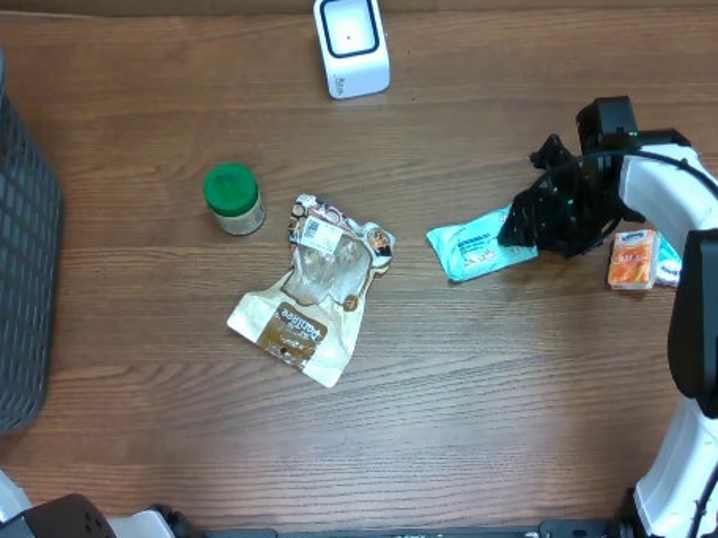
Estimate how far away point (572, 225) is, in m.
0.828
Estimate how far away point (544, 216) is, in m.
0.849
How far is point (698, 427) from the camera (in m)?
0.561
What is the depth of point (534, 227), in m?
0.839
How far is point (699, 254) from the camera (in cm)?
50.4
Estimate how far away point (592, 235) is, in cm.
87.4
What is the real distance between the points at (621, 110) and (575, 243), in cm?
16.4
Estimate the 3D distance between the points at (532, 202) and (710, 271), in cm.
35.6
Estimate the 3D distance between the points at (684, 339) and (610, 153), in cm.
23.5
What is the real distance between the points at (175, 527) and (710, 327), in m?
0.515
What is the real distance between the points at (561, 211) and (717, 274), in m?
0.335
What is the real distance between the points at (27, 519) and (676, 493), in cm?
51.2
